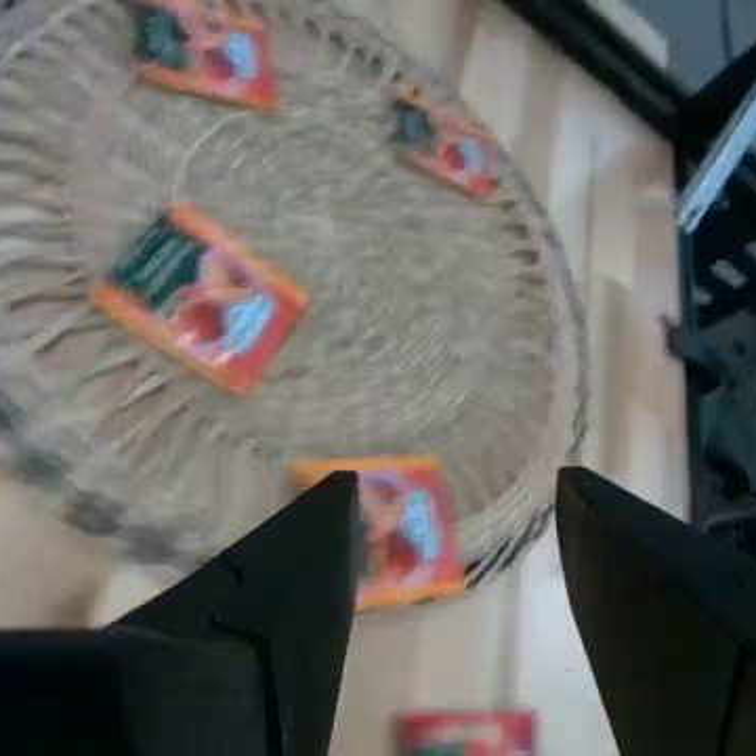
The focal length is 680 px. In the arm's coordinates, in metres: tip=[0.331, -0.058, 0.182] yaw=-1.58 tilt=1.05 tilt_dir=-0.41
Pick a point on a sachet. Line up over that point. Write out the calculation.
Sachet: at (395, 523)
Spot straight below the gripper: (139, 675)
Offset right in the picture ≈ 0.096 m
Offset up in the picture ≈ 0.071 m
Picture right, in the arm's axes = (cos(yaw), sin(yaw)) = (cos(-1.58), sin(-1.58)) = (-0.009, -1.000)
Picture up, in the arm's axes = (-sin(yaw), cos(yaw)) = (1.000, -0.009)
Move = offset right · picture right + offset up · picture up = 0.096 · (-0.009, -1.000) + 0.071 · (1.000, -0.009) = (0.070, -0.097) m
Goal = tip + move = (0.331, -0.058) + (0.070, -0.097) = (0.401, -0.155) m
Length of the move = √(0.070² + (-0.097)²) = 0.120 m
Lined up before the move (within 0.02 m)? 0.120 ≥ 0.02, so no
